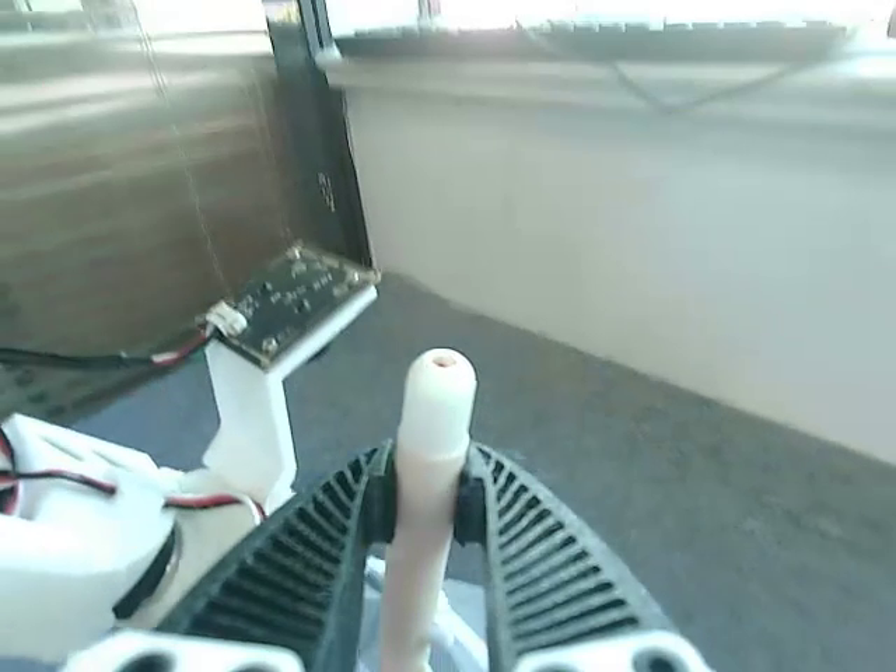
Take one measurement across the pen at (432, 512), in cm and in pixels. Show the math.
Actual span: about 1.2 cm
Edge pixels: (397, 507), (454, 515)
Apparent span = sqrt((454 - 397)^2 + (515 - 507)^2) = 58 px
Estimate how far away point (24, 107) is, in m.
0.587
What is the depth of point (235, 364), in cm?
16.0
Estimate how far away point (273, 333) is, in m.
0.158
